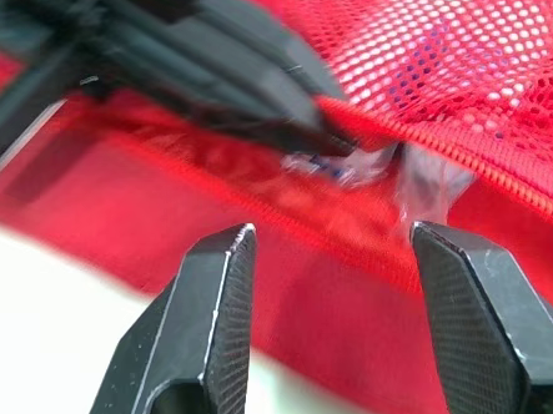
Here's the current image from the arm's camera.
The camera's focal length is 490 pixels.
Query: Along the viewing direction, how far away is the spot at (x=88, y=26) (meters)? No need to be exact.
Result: 0.12 meters
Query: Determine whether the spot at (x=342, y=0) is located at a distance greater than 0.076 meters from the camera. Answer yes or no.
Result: yes
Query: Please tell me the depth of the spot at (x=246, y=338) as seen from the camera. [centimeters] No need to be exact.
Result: 8 centimeters
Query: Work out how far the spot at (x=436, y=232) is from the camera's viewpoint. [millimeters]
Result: 88 millimeters
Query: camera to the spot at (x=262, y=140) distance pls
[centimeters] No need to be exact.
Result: 14 centimeters
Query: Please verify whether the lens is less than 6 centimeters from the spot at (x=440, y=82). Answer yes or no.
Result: no
